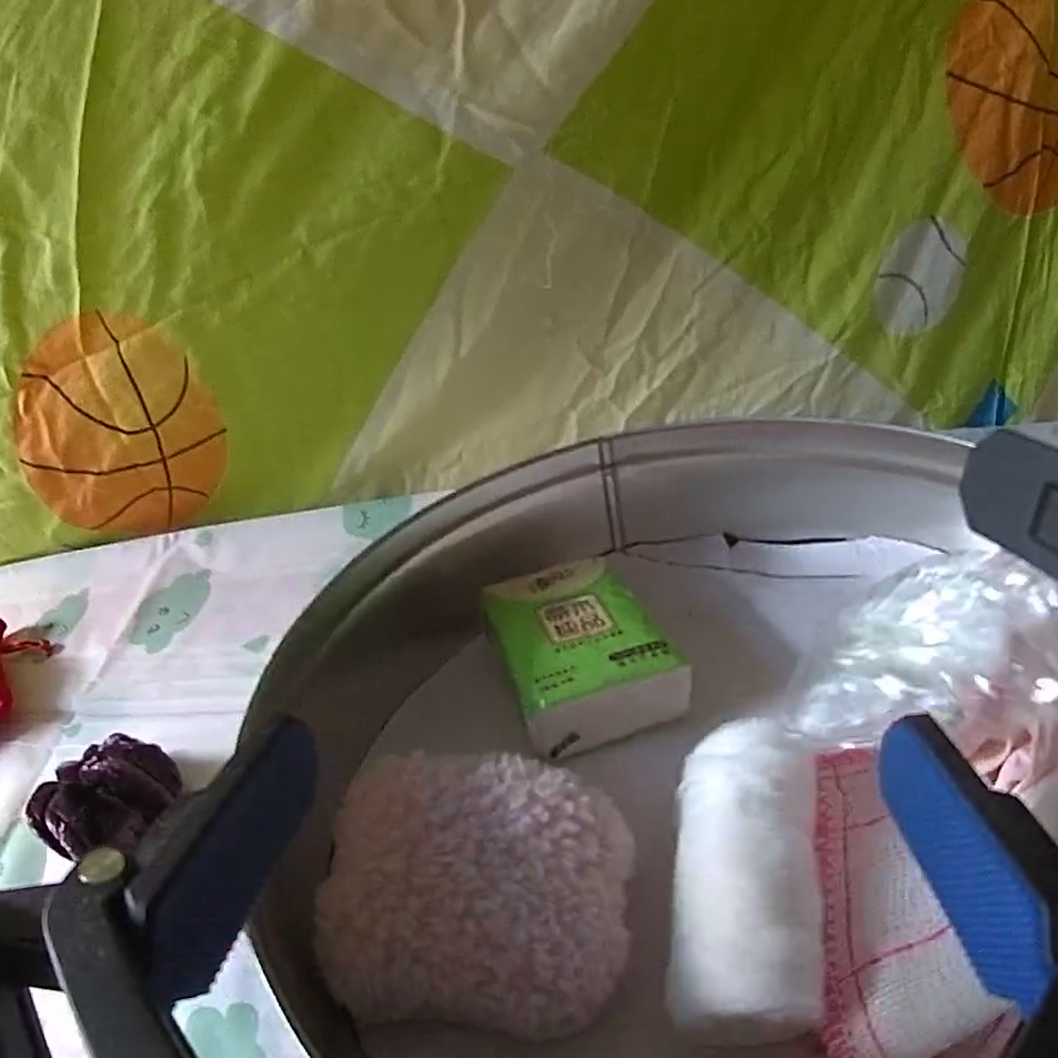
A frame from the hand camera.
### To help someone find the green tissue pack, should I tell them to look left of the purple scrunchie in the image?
No.

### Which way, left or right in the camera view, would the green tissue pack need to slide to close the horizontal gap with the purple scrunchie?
Left.

